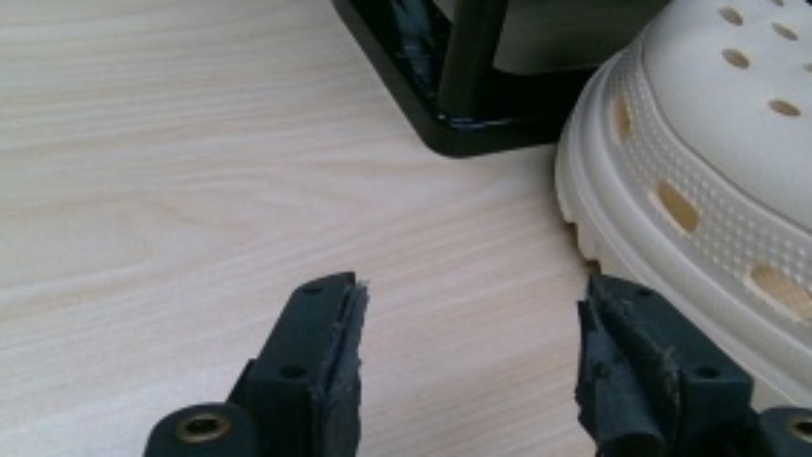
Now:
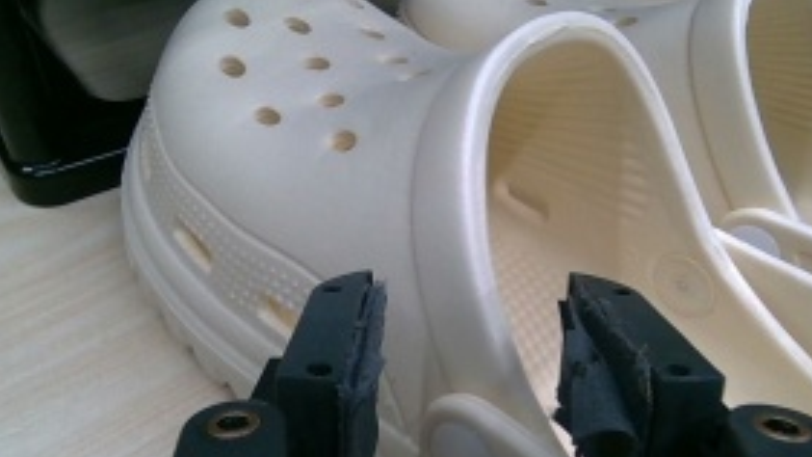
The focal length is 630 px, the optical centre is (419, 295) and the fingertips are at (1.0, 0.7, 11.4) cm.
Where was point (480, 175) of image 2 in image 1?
out of view
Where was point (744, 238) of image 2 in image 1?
out of view
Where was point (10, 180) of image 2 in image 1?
[424, 128]
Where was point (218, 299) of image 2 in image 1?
[691, 260]
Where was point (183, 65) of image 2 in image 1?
[686, 49]
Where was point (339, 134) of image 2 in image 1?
out of view
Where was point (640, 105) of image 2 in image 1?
out of view
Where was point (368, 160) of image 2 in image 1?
out of view
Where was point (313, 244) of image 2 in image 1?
out of view
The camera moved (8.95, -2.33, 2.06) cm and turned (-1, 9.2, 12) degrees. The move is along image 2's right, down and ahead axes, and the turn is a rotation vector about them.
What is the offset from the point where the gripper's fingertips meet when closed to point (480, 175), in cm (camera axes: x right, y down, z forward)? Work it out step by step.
Same point in image 1: out of view, so can't triangulate
Depth ~ 11.2 cm
Right of the camera = (x - centre x) * depth / focal length = (480 - 419) * 11.2 / 630 = 1.1 cm
Down from the camera = (y - centre y) * depth / focal length = (175 - 295) * 11.2 / 630 = -2.1 cm
Offset = (right, down, depth) - fingertips = (1.1, -2.1, 11.2) - (1.0, 0.7, 11.4) = (0.1, -2.8, -0.2) cm
Between the fingers? no
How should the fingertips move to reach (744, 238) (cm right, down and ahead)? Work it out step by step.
Same point in image 1: out of view, so can't triangulate
Depth ~ 16.1 cm
Right of the camera = (x - centre x) * depth / focal length = (744 - 419) * 16.1 / 630 = 8.3 cm
Down from the camera = (y - centre y) * depth / focal length = (238 - 295) * 16.1 / 630 = -1.5 cm
Offset = (right, down, depth) - fingertips = (8.3, -1.5, 16.1) - (1.0, 0.7, 11.4) = (7.3, -2.2, 4.7) cm
Between the fingers? no
